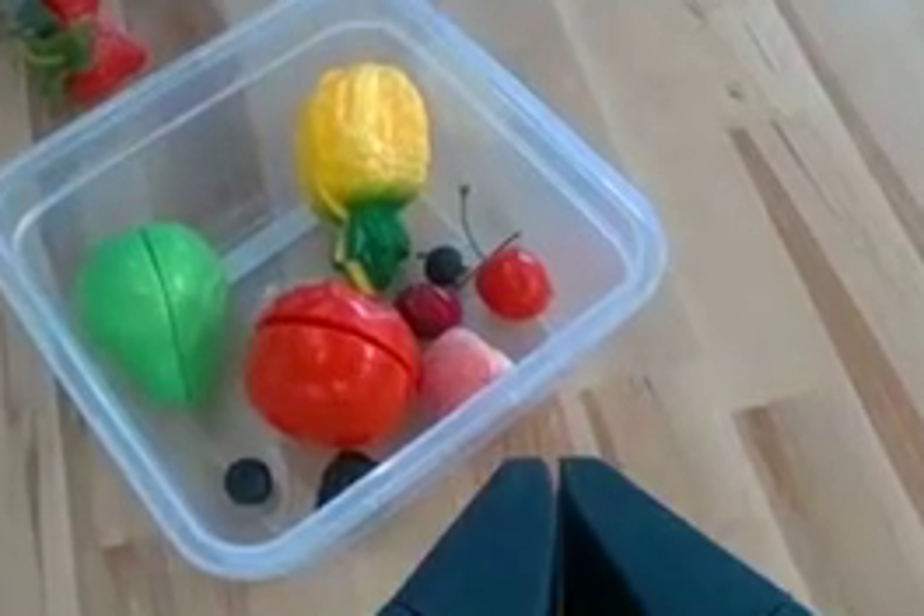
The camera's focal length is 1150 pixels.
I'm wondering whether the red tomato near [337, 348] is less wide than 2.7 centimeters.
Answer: no
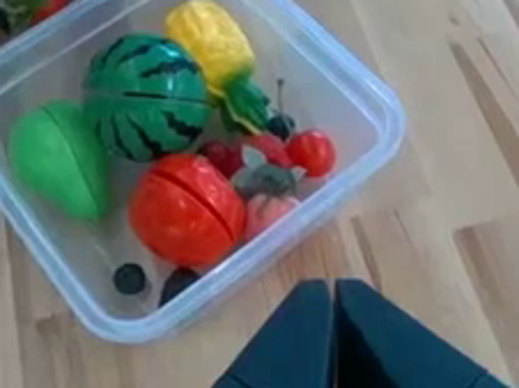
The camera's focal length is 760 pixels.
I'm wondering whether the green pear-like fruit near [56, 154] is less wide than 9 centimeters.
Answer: yes
